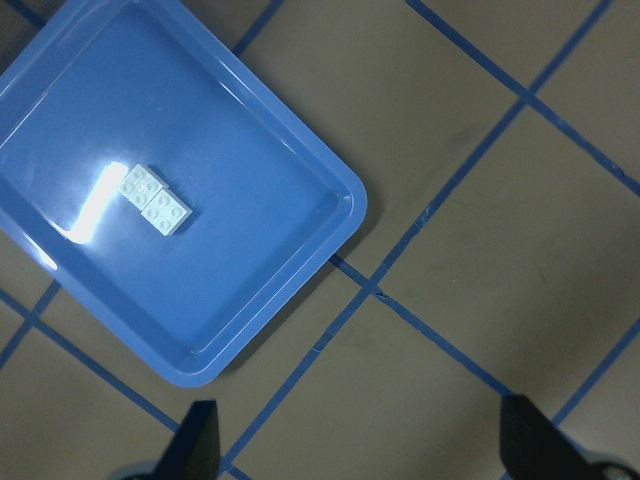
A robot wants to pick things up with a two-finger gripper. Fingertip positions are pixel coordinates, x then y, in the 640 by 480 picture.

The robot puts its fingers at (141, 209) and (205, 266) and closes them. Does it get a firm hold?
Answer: No

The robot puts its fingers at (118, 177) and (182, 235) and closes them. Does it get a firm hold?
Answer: Yes

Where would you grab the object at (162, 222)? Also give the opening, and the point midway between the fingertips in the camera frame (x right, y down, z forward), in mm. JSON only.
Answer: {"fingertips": [[136, 219], [177, 180]], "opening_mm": 56, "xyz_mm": [-162, -40, 456]}

